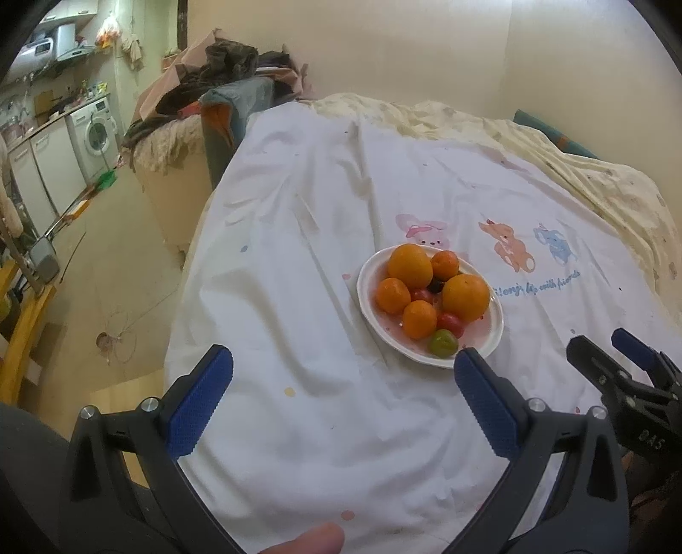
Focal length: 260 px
The depth of the spot at (197, 200) is 72.8 cm.
The spot at (310, 345) has a depth from the camera of 25.2 cm.
Comparing the spot at (386, 229) with the spot at (212, 420), the nearer to the camera is the spot at (212, 420).
The nearer to the camera, of the spot at (317, 371) and the spot at (261, 137), is the spot at (317, 371).
